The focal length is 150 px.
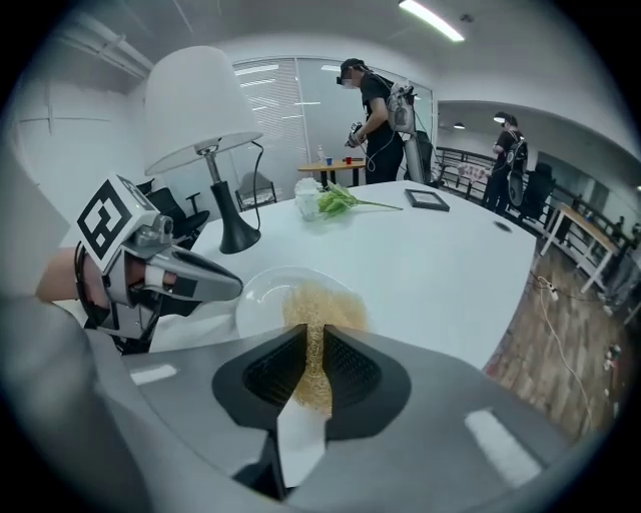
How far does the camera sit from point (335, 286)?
18.6 centimetres

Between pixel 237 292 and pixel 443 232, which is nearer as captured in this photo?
pixel 237 292

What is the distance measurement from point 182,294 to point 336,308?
0.150 metres

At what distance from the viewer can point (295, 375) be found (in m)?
0.090

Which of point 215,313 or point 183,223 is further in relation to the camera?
point 183,223

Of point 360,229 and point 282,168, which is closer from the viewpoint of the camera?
point 360,229

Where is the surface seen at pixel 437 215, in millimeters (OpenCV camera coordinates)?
(298, -98, 314)

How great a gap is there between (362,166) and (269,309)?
1.526 m

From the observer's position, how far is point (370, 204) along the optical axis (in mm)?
396

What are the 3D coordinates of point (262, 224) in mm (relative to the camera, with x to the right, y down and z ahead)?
(-140, -78, 370)

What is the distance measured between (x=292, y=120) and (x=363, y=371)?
2.443 m

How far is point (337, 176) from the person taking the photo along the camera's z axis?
6.684 feet

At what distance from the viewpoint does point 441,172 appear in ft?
4.987

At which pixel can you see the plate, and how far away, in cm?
(258, 296), 18.4 cm

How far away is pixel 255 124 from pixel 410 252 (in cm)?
32.4

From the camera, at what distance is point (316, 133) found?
1794 mm

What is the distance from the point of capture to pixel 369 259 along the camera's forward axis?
22.7cm

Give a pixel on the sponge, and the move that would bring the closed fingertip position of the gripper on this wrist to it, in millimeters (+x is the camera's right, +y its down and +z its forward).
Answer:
[318,307], offset (8, -13, 8)

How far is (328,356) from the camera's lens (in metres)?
0.096
